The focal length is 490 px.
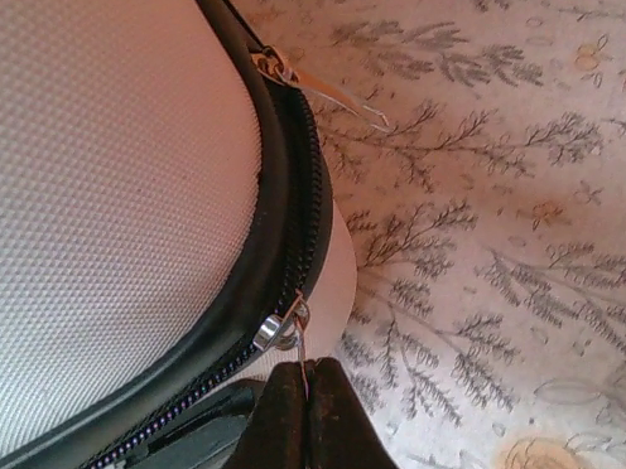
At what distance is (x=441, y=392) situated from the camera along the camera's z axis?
18.7 centimetres

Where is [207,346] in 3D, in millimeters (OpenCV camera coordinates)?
(-20, 21, 94)

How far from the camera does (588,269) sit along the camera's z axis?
187mm

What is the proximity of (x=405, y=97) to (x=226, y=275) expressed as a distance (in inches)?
6.66

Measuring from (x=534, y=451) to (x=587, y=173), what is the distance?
10.8cm

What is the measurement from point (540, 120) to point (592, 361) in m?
0.100

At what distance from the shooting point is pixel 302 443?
0.066m

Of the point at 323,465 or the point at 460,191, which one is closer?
the point at 323,465

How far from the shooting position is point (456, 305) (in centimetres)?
19.6

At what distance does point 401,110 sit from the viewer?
233 millimetres

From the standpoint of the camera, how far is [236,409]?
4.65 inches

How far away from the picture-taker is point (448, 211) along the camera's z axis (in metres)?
0.210

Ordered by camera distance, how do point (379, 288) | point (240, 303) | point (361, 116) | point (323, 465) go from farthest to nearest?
point (361, 116) → point (379, 288) → point (240, 303) → point (323, 465)

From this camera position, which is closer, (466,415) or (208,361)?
(208,361)

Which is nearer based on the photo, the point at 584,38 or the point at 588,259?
the point at 588,259

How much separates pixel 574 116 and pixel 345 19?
126 mm

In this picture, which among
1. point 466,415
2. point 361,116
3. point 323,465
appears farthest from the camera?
point 361,116

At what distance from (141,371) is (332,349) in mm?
121

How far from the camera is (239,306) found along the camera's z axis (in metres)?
0.095

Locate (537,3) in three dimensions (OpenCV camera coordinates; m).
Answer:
(0.106, -0.110, 0.232)

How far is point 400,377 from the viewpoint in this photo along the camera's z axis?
0.193 metres

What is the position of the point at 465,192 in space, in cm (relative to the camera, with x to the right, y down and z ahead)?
(6.4, -1.8, 21.1)

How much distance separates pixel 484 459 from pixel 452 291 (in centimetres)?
6.1
